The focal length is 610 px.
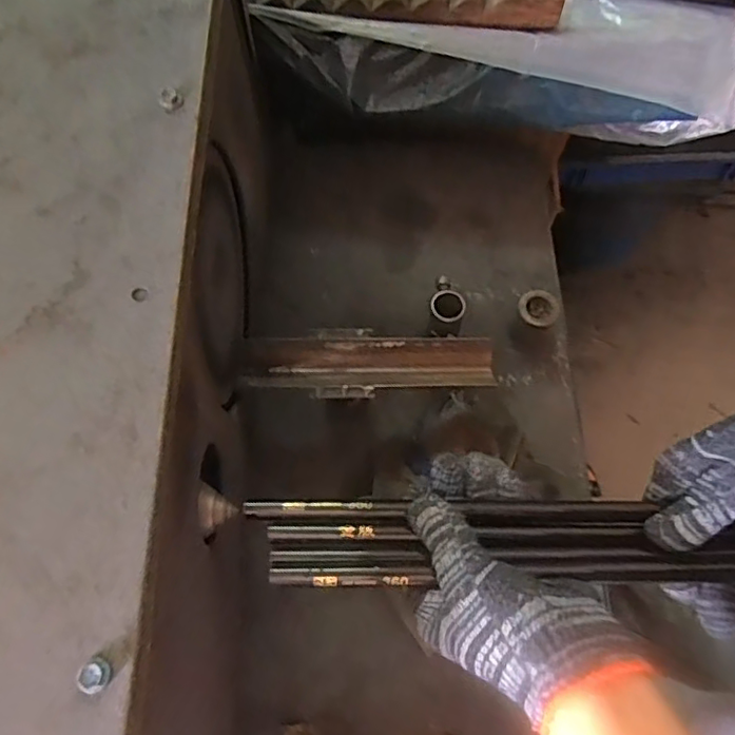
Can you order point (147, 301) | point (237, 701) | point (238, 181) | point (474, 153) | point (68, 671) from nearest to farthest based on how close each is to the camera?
point (68, 671)
point (147, 301)
point (237, 701)
point (238, 181)
point (474, 153)

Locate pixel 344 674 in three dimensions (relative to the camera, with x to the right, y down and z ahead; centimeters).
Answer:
(-1.6, 21.5, 42.6)

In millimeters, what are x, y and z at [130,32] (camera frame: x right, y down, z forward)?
(-132, -187, 337)

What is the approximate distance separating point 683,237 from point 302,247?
47.66 inches

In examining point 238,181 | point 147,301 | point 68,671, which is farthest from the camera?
point 238,181

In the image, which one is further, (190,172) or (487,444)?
(487,444)

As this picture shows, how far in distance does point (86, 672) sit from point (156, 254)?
0.573 ft

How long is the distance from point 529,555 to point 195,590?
0.19 meters

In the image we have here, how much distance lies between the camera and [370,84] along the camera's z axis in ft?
1.64

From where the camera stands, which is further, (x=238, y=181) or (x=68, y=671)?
(x=238, y=181)

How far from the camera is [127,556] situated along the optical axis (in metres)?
0.24

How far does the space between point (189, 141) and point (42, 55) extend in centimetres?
9.8

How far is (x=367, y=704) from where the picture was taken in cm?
41.7

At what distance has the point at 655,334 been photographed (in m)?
1.35

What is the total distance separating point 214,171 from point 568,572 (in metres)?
0.33

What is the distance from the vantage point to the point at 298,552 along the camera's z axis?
0.34m

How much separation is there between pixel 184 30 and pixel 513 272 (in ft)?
1.06

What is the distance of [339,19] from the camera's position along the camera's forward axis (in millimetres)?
456

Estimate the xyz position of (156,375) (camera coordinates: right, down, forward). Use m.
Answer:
(-0.091, 0.004, 0.263)

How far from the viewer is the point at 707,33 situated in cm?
48.7

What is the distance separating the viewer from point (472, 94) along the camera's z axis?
0.49m

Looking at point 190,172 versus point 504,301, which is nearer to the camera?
point 190,172

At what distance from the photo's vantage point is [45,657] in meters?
0.22
